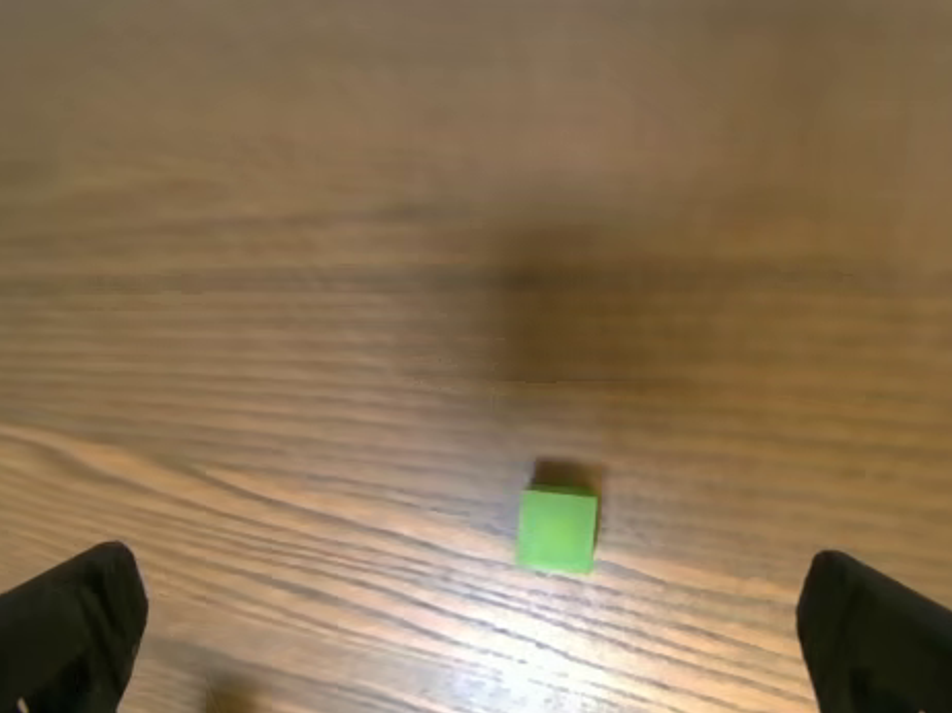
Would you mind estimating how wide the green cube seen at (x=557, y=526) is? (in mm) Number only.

27

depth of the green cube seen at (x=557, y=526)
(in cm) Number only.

24.1

